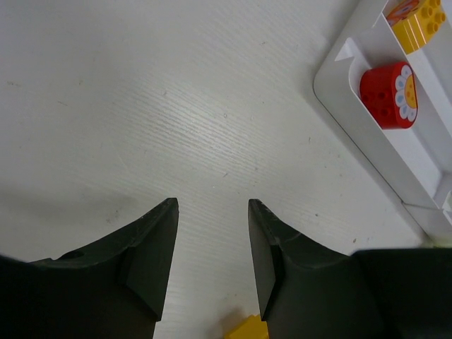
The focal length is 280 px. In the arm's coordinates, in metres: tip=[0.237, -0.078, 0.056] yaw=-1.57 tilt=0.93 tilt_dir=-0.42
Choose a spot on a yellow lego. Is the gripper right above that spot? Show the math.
Yellow lego: at (414, 20)
Going straight down, the gripper lands at: (182, 191)
Gap right in the image: about 0.208 m
Gap up in the image: about 0.145 m
Image right, in the arm's axes = (cos(yaw), sin(yaw)) = (cos(-1.57), sin(-1.57)) = (0.001, -1.000)
Image up, in the arm's axes = (-sin(yaw), cos(yaw)) = (1.000, 0.001)
Move = gap right * image right + gap up * image up = 0.208 * (0.001, -1.000) + 0.145 * (1.000, 0.001) = (0.145, -0.208) m
New position = tip + move = (0.237, -0.078) + (0.145, -0.208) = (0.382, -0.286) m
Distance to move = sqrt(0.145^2 + (-0.208)^2) = 0.254 m
Lined up (within 0.02 m)? 0.254 >= 0.02, so no
